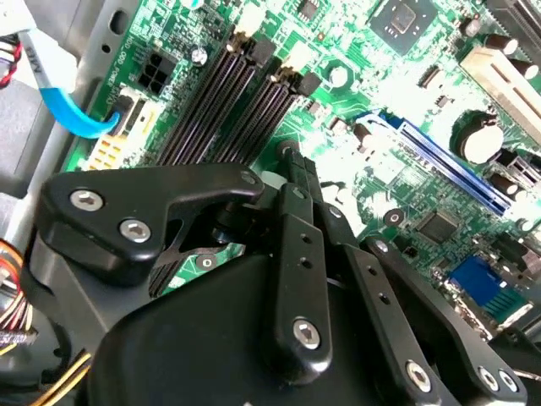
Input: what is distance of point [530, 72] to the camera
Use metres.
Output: 0.142 m
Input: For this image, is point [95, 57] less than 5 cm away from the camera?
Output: no
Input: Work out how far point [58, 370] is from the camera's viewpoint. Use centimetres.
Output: 21.9 cm
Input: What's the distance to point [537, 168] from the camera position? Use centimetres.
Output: 17.2 cm
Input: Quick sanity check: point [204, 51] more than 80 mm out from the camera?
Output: yes
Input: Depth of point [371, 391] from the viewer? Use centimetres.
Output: 6.8 cm
